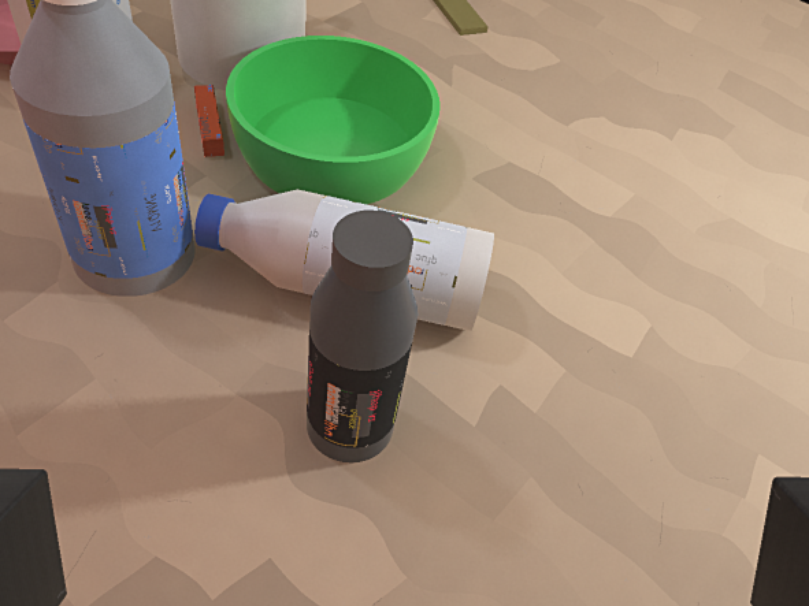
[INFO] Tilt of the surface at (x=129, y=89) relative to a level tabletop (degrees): 58 degrees
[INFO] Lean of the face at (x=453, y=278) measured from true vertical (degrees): 44 degrees
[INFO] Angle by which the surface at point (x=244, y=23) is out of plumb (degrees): 0 degrees
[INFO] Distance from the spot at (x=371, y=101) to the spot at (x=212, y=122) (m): 0.119 metres
